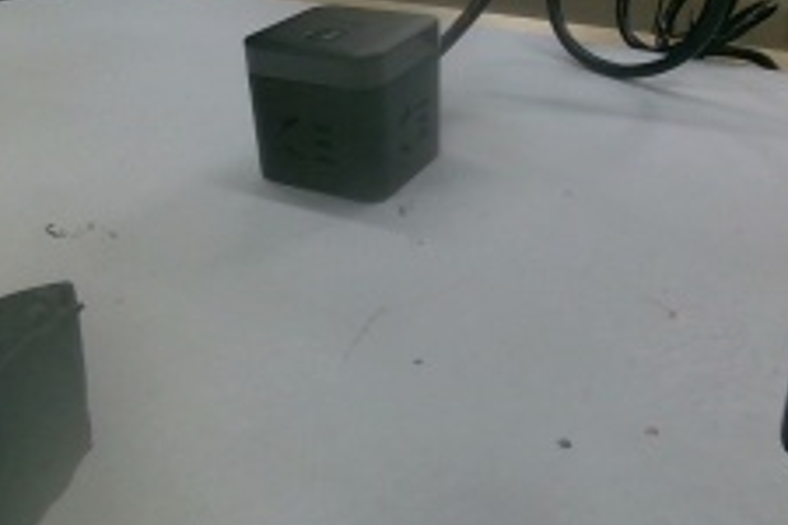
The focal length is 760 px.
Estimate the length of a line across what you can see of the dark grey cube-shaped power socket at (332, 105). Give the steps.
Actual size ≈ 7.1 cm
Edges: (253, 105), (436, 105)
Size in the image = 436 - 253 = 183 px
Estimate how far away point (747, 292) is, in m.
0.23
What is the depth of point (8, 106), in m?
0.40
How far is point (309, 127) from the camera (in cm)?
28.2
